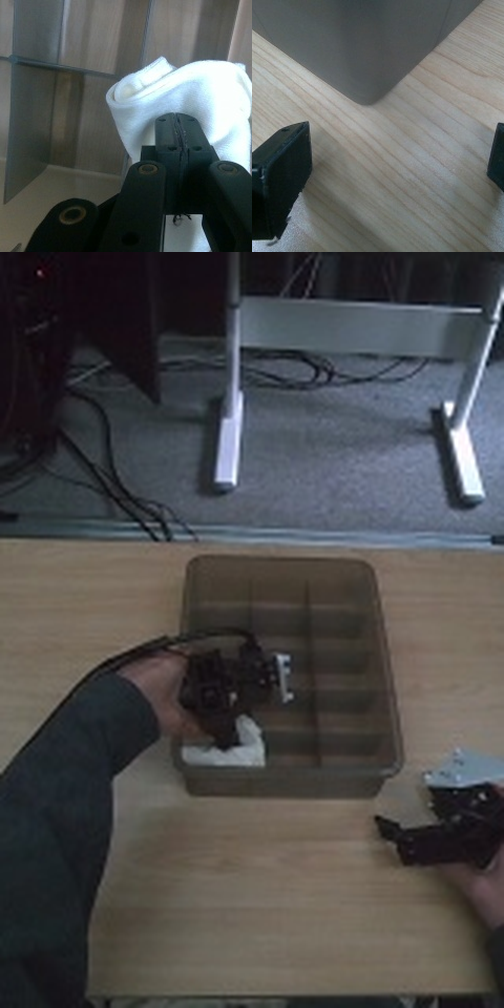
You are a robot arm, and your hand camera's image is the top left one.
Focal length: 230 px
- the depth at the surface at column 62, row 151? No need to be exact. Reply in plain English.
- The surface at column 62, row 151 sits 17 cm from the camera.
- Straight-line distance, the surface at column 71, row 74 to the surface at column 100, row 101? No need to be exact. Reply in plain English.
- Measured point to point, the surface at column 71, row 74 and the surface at column 100, row 101 are 3 cm apart.
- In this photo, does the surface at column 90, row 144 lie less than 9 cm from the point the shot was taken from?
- Nope.
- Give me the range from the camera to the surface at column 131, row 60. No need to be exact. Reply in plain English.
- Seen from the camera, the surface at column 131, row 60 lies at a depth of 15 cm.
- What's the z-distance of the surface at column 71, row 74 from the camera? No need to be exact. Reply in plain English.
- The surface at column 71, row 74 appears at a camera distance of 16 cm.
